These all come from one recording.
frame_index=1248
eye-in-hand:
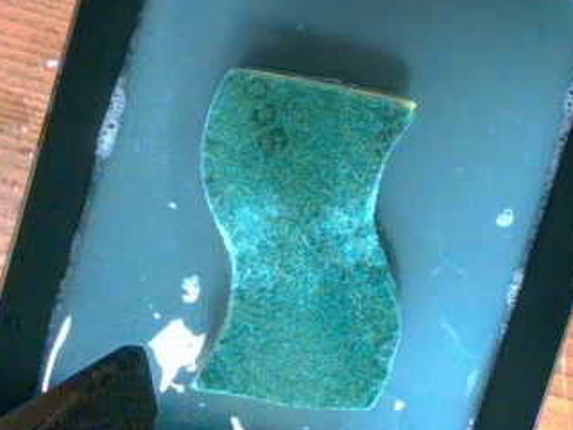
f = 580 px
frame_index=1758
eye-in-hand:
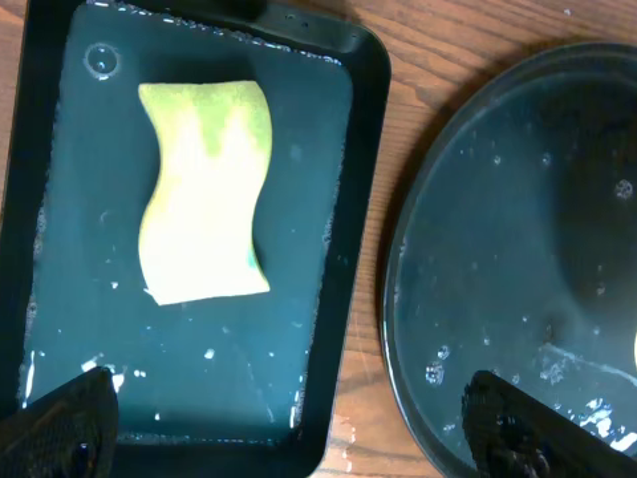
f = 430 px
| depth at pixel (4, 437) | 6 centimetres |
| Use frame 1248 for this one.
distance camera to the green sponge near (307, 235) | 21 centimetres |
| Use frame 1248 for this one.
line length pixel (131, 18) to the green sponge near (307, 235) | 10 centimetres |
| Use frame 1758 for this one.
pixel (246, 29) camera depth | 25 centimetres |
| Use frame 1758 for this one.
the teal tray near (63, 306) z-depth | 24 centimetres |
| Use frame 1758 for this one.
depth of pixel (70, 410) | 7 centimetres |
